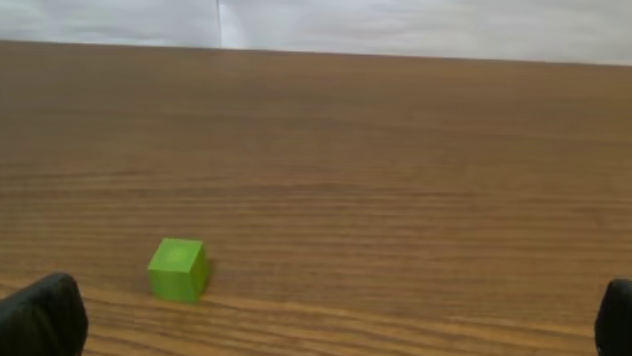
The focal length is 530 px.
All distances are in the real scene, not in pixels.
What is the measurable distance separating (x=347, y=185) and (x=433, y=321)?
143 millimetres

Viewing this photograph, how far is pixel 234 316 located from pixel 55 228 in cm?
16.6

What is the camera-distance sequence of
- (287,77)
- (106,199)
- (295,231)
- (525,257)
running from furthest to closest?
(287,77) → (106,199) → (295,231) → (525,257)

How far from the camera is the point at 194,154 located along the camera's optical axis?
1.525ft

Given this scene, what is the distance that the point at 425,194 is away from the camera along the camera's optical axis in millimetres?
407

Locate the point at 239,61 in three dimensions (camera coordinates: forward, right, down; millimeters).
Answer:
(629, -91, -140)

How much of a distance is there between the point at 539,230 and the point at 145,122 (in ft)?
1.207

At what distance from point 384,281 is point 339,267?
0.103ft

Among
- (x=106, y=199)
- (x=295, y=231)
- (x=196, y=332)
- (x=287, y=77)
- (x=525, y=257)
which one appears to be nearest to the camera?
(x=196, y=332)

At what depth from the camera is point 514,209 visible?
1.276 feet

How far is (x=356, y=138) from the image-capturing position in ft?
1.567

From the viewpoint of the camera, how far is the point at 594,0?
0.557 m

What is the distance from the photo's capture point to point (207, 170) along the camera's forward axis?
446 millimetres

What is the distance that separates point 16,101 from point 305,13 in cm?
32.9

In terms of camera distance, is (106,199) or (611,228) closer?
(611,228)

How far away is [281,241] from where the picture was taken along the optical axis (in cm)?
37.1

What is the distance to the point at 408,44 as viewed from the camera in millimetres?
621

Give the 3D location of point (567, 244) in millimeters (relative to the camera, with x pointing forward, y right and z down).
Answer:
(357, 173, 46)

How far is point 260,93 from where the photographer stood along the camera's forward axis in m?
0.556

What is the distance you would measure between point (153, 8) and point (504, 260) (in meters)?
0.517

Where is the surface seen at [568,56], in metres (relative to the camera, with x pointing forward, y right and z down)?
(0.599, 0.299, -0.143)

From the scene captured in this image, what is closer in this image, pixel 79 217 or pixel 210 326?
pixel 210 326

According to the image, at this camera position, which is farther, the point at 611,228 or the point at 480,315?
the point at 611,228
